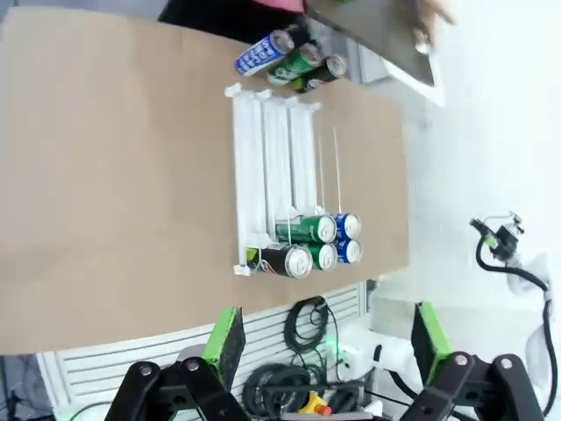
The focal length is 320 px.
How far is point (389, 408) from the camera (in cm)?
186.7
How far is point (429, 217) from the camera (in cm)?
195.4
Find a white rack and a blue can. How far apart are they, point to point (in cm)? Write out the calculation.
White rack: at (273, 126), depth ≈ 67.9 cm
Blue can: at (347, 223), depth ≈ 61.9 cm
Difference in the image plane ≈ 25.6 cm
Depth difference = 67.9 − 61.9 = 6.0 cm
Total distance = √(difference in the image plane² + depth difference²) = √(25.6² + 6.0²) = 26.3 cm
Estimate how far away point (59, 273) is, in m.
0.41
